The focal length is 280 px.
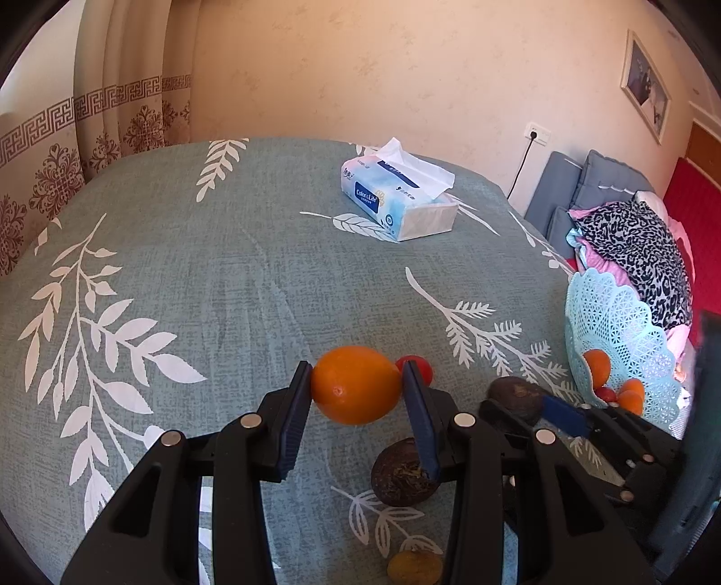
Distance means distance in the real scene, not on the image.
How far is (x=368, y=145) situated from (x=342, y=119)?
0.491 feet

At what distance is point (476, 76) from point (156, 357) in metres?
1.316

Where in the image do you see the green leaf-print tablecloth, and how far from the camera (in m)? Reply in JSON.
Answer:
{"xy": [202, 279], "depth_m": 0.202}

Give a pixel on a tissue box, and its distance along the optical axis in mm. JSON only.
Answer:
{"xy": [399, 198], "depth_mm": 267}

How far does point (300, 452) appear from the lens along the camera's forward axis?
136mm

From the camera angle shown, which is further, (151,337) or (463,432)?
(151,337)

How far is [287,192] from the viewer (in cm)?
31.3

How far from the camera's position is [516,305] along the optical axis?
26.0cm

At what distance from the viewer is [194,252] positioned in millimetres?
220

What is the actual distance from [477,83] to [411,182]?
3.375ft

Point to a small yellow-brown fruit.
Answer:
(415, 568)

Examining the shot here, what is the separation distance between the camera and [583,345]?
0.755 ft

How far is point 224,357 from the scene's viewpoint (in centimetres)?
16.5

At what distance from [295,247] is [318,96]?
87.1 cm

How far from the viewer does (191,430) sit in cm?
12.7

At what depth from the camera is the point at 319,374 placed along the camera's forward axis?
111mm

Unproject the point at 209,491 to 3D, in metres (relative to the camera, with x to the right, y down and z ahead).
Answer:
(-0.077, 0.101, 0.102)

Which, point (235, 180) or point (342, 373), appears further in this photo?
point (235, 180)

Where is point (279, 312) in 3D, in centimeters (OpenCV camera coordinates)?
(-5.8, 1.1, 19.9)

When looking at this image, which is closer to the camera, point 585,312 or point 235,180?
point 585,312

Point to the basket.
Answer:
(618,315)
